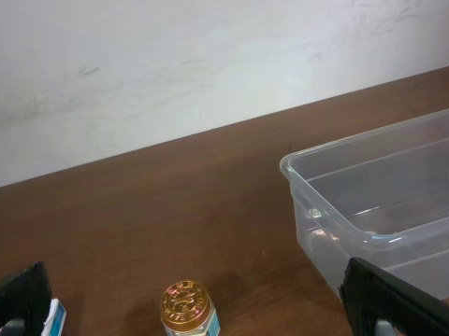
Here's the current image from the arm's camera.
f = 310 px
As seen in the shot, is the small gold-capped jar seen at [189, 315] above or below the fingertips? The small gold-capped jar seen at [189, 315] appears below the fingertips in the shot.
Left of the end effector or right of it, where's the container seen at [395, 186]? From what I can see, right.
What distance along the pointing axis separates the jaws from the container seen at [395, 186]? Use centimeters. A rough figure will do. 22 cm more.
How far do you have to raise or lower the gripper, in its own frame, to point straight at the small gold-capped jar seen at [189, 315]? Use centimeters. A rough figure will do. It's 12 cm down in the gripper's frame.
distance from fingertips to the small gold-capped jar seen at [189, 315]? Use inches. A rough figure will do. 6 in away.
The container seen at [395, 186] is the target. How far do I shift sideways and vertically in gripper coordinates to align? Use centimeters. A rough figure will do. Move 22 cm right and 9 cm down.
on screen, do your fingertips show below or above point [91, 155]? In the 2D image, the fingertips are below point [91, 155].
